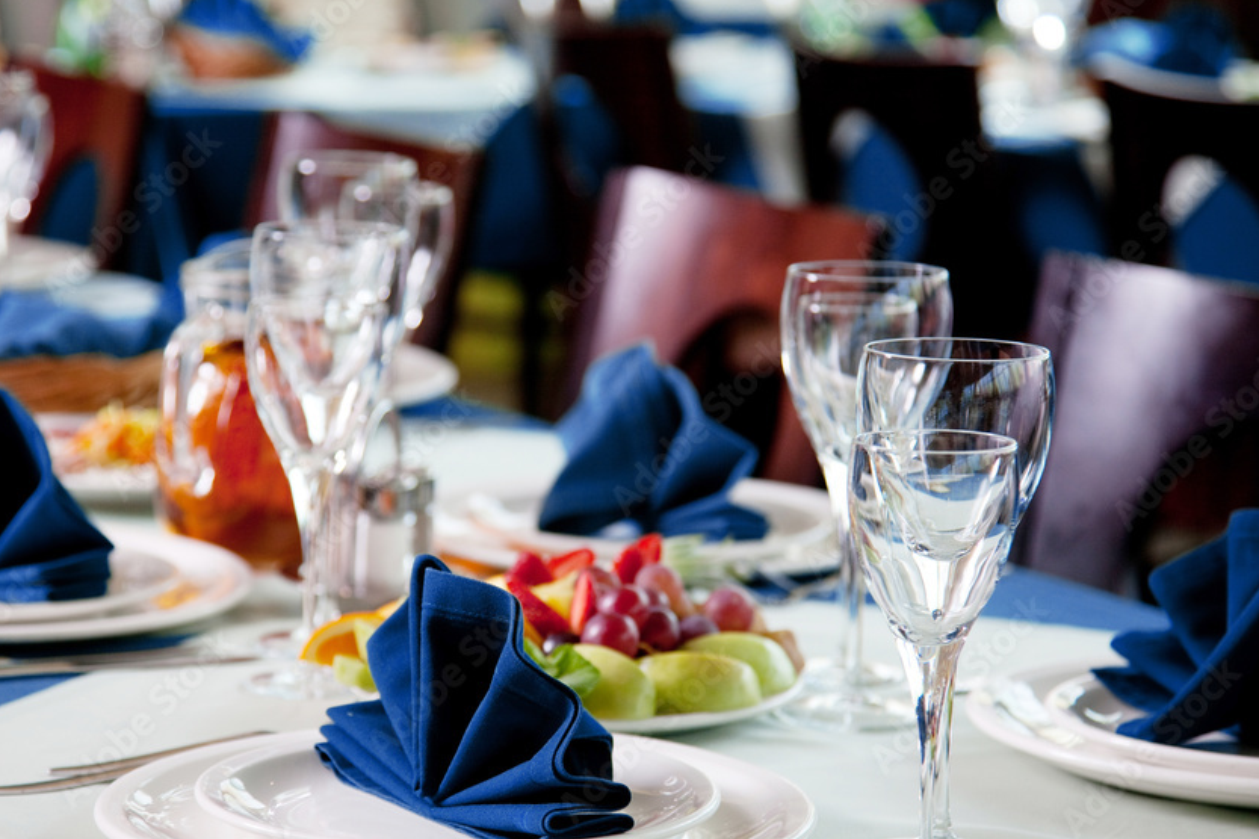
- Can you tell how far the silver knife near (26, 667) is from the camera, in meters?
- ~1.35 m
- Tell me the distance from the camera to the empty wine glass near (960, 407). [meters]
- ~1.10 m
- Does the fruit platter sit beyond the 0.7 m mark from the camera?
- yes
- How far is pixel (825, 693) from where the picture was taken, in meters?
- ~1.34 m
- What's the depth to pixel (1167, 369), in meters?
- ~1.67 m
